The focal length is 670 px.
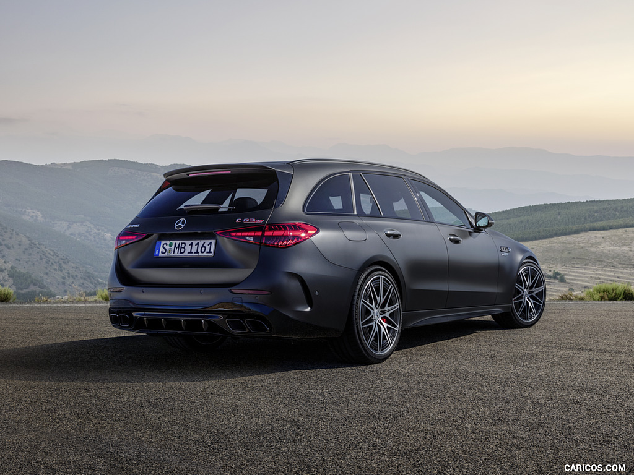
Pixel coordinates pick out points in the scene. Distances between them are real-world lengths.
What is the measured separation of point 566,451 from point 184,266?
3104mm

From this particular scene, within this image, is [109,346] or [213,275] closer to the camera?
[213,275]

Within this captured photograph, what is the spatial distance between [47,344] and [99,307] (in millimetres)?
5076

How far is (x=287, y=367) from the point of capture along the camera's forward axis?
543 cm

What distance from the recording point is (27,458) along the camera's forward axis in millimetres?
3154

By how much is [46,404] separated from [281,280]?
1.78 metres

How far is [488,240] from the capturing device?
7484mm

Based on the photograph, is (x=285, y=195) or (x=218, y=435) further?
(x=285, y=195)

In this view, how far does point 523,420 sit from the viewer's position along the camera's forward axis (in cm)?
379

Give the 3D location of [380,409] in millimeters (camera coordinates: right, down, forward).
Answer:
(386, 1045, 4062)

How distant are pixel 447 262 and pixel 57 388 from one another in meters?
3.76

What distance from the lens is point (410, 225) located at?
625 cm

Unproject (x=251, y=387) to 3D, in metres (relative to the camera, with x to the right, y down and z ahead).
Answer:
(-0.47, 1.06, 4.71)

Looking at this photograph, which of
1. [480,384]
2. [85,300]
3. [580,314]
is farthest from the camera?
[85,300]

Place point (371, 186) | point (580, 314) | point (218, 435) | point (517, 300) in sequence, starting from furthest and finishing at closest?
point (580, 314)
point (517, 300)
point (371, 186)
point (218, 435)

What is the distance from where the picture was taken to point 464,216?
7.35m

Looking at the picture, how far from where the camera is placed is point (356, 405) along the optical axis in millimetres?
4168

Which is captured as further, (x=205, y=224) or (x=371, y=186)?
(x=371, y=186)

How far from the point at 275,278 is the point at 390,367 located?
4.23 ft

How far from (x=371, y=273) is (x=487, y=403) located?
1.68 meters

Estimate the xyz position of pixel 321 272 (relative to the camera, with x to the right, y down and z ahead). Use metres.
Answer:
(0.04, 0.27, 5.13)

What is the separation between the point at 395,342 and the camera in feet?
18.9

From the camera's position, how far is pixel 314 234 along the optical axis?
16.9 feet
